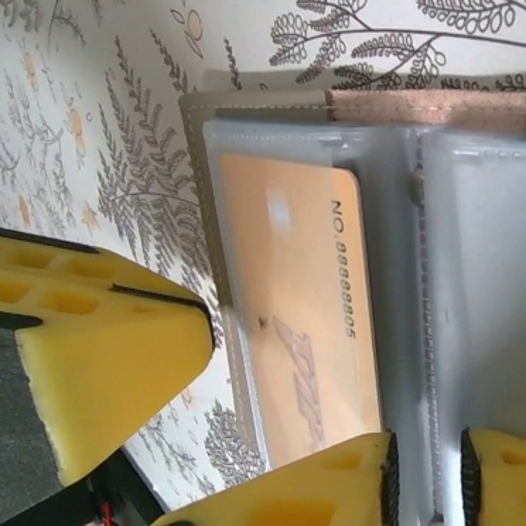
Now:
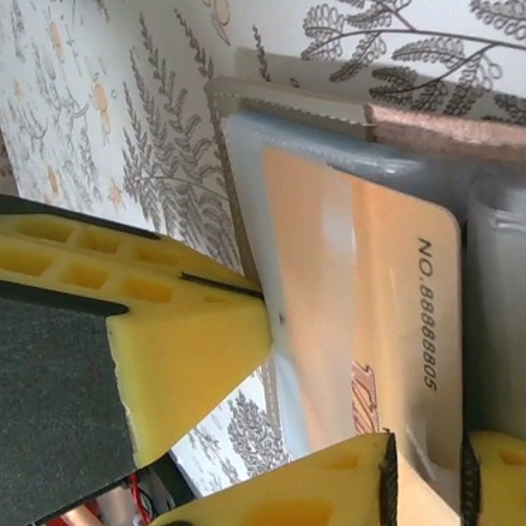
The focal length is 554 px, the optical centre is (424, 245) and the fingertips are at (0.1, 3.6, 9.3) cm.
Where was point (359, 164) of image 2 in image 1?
[321, 143]
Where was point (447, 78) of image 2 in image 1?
[400, 69]
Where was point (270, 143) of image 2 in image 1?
[239, 140]
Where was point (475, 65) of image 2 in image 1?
[423, 55]
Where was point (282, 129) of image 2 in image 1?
[250, 125]
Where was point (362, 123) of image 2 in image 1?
[323, 106]
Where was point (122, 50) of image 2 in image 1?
[98, 72]
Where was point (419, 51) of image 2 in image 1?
[374, 47]
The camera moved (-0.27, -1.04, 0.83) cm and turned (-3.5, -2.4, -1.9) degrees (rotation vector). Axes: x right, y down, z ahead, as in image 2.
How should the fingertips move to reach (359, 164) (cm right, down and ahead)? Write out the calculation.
Same point in image 1: (321, 143)
Lens distortion: small
With the camera's turn undone = (321, 143) rotated by (3.5, 2.4, 1.9) degrees = (348, 105)
Shift in y = 105 - 164 = -59 px
Pixels from centre = 105 - 245 = -140 px
Depth = (focal length * move down - pixels from centre * move ahead) / shift = (554 * (-1.04) - (-140) * 0.83) / (-59) = (-576.16 - (-116.2)) / (-59) = -459.96 / (-59) = 7.8 cm
Right of the camera = (x - centre x) * depth / focal length = (359 - 424) * 7.8 / 554 = -0.9 cm
Down from the camera = (y - centre y) * depth / focal length = (164 - 245) * 7.8 / 554 = -1.1 cm
Offset = (right, down, depth) - fingertips = (-0.9, -1.1, 7.8) - (0.1, 3.6, 9.3) = (-1.0, -4.7, -1.5) cm
Between the fingers? no
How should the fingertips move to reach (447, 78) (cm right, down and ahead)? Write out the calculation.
Same point in image 1: (400, 69)
Lens distortion: small
With the camera's turn undone = (400, 69) rotated by (3.5, 2.4, 1.9) degrees = (429, 31)
Shift in y = 31 - 78 = -47 px
Pixels from centre = 31 - 245 = -214 px
Depth = (focal length * move down - pixels from centre * move ahead) / shift = (554 * (-1.04) - (-214) * 0.83) / (-47) = (-576.16 - (-177.62)) / (-47) = -398.54 / (-47) = 8.5 cm
Right of the camera = (x - centre x) * depth / focal length = (447 - 424) * 8.5 / 554 = 0.4 cm
Down from the camera = (y - centre y) * depth / focal length = (78 - 245) * 8.5 / 554 = -2.6 cm
Offset = (right, down, depth) - fingertips = (0.4, -2.6, 8.5) - (0.1, 3.6, 9.3) = (0.3, -6.2, -0.8) cm
Between the fingers? no
